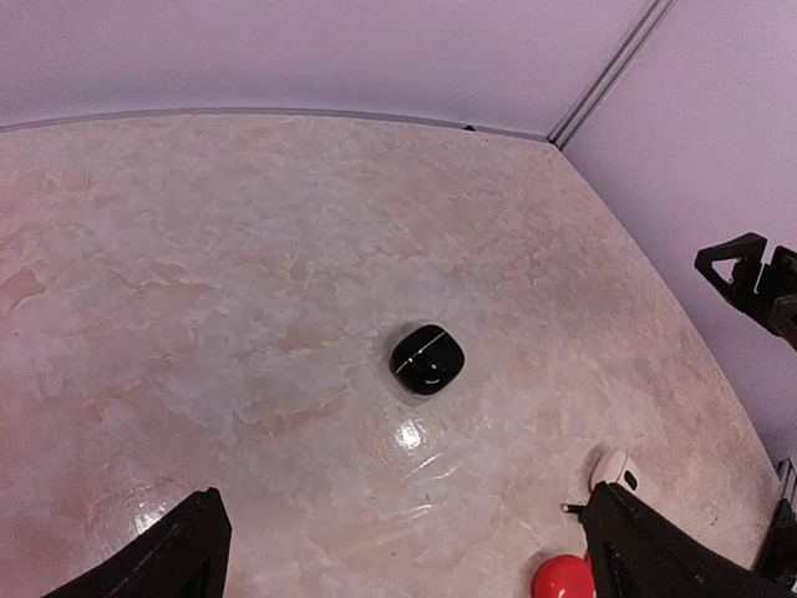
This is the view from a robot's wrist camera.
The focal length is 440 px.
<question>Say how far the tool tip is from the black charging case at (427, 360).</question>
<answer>20.8 cm</answer>
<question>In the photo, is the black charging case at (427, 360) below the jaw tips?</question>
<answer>no</answer>
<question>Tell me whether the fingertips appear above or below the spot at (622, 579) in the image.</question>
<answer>above</answer>
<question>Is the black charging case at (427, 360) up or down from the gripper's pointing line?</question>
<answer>down</answer>
